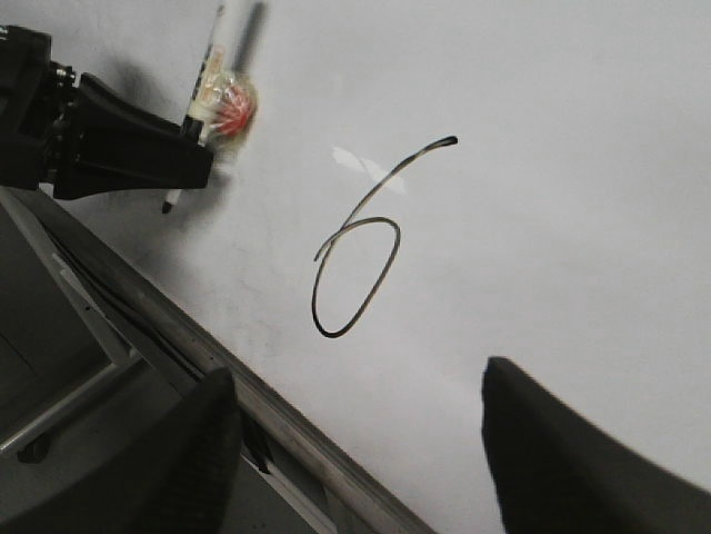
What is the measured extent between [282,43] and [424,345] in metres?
0.180

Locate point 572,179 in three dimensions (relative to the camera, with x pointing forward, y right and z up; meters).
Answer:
(0.208, 0.081, 0.029)

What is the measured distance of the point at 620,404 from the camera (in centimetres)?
19.7

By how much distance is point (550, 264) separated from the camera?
0.696 ft

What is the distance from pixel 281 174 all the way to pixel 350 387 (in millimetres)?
120

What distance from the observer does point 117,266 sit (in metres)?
0.379

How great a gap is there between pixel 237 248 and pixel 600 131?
201 millimetres

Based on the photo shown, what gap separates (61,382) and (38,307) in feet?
0.676

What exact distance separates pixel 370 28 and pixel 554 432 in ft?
0.754

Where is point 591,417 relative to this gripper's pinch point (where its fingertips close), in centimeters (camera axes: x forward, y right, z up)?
(8.5, 8.5, -2.8)

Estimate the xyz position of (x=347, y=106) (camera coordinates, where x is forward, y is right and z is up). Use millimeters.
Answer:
(273, -6, 75)

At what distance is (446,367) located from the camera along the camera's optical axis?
0.777 ft

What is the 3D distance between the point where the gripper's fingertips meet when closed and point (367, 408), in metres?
0.149

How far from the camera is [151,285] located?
36.1 centimetres

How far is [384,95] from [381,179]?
1.58 inches

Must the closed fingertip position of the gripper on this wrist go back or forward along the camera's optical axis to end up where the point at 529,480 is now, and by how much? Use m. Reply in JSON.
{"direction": "back", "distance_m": 0.028}

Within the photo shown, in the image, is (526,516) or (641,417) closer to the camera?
(526,516)

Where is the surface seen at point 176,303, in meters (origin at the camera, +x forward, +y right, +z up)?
(0.347, -0.117, -0.030)

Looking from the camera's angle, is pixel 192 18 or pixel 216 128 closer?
pixel 216 128

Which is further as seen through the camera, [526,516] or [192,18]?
[192,18]

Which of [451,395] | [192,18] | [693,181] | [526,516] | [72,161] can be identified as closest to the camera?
[526,516]

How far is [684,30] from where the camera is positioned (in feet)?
0.618

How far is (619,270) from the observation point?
19.8 centimetres

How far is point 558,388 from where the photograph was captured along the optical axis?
8.25 inches

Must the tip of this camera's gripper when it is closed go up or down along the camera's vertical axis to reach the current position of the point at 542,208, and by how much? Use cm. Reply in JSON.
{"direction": "up", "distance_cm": 5.0}

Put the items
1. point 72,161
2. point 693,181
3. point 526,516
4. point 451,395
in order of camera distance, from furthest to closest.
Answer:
point 72,161 > point 451,395 > point 693,181 > point 526,516

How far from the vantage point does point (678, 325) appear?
18.7cm
